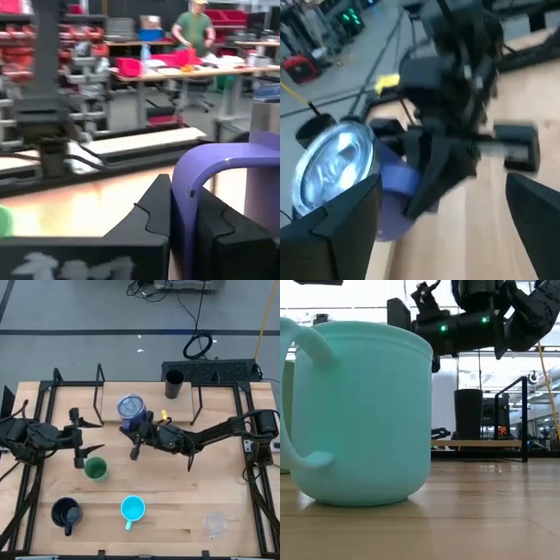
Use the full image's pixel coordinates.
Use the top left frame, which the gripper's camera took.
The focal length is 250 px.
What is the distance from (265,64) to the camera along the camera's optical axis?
8.220 feet

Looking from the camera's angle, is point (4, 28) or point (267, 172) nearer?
point (267, 172)

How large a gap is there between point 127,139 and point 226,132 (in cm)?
243.2

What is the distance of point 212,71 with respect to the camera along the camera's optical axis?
2278mm

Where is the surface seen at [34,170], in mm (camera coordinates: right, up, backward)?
(-195, -56, -471)

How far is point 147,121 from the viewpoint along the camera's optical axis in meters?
2.592

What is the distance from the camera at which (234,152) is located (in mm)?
79

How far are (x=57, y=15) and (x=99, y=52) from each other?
1529mm

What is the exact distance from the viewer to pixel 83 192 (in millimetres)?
437

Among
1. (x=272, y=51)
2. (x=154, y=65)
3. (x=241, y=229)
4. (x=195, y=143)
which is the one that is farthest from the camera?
(x=272, y=51)

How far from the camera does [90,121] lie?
6.884ft

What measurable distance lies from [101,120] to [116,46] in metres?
2.261

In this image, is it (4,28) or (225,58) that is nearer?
(4,28)

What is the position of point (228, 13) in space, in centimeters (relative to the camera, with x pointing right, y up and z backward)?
(155.9, 224.2, -435.4)

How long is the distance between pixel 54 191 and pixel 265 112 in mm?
419

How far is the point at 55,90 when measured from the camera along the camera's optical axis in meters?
0.419

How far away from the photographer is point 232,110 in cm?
290.7
